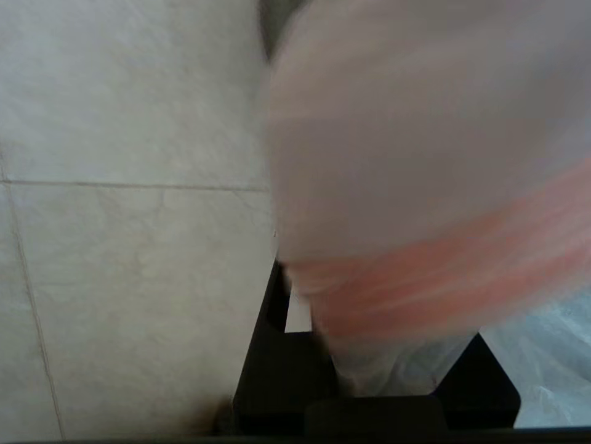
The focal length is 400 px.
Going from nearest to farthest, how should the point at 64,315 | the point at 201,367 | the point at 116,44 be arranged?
the point at 116,44 → the point at 64,315 → the point at 201,367

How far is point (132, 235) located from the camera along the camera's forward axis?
35.7 cm

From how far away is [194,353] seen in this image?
43.2 cm

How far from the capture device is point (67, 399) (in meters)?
0.430

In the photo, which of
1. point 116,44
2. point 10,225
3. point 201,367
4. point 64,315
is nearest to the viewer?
point 116,44

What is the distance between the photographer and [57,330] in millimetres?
387

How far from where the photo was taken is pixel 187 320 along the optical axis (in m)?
0.411

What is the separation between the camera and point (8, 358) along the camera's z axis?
0.391 m

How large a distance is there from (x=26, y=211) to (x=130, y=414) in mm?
265

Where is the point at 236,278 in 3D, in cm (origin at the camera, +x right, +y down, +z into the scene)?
(-5.9, 5.7, 40.2)

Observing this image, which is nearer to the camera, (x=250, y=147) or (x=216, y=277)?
(x=250, y=147)

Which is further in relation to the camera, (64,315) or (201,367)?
(201,367)

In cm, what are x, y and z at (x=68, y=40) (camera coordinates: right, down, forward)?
(-15.8, -12.7, 28.3)

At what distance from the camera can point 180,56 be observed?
11.85 inches

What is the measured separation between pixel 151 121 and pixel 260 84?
9.1 centimetres

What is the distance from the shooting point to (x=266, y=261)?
402 millimetres

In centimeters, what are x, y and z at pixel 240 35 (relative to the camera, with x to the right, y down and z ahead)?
(-4.1, -14.1, 30.2)

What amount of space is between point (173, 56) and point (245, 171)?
0.105 metres

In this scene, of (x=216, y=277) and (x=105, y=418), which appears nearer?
(x=216, y=277)

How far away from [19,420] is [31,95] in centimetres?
35.1

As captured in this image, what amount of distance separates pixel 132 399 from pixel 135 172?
0.885 feet

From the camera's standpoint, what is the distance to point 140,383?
438 mm

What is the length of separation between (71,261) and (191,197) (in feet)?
0.398
